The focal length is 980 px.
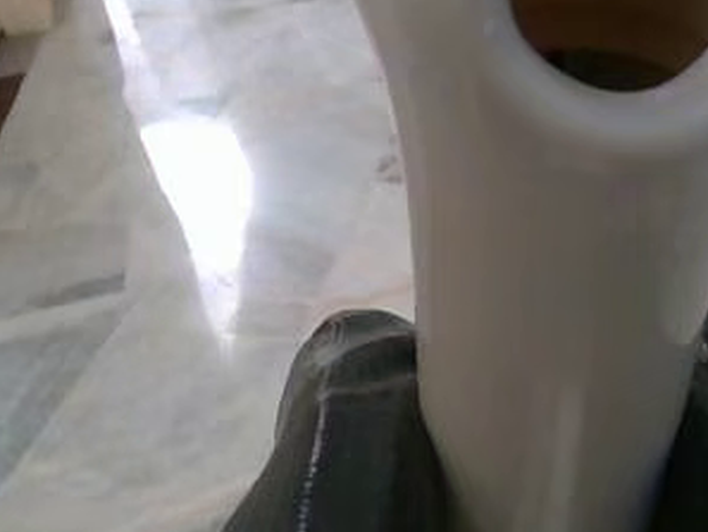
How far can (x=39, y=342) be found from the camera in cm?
128.2

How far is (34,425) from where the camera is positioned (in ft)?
3.844

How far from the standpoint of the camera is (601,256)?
6.0 cm

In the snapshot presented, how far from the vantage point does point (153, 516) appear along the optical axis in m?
1.034

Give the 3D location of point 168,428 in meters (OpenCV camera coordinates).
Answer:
(-0.208, 0.185, 1.125)

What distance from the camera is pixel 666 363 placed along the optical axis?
66mm

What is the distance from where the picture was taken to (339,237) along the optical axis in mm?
1324

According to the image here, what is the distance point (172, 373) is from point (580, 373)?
1157 millimetres

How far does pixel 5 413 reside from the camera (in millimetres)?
1196

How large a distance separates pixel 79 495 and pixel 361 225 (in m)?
0.499

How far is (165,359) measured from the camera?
1.212m

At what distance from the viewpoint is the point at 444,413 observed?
7.1cm

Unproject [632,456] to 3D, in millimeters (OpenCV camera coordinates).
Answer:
(21, 14, 70)

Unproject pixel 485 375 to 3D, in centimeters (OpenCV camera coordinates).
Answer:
(0.9, 0.8, 6.7)
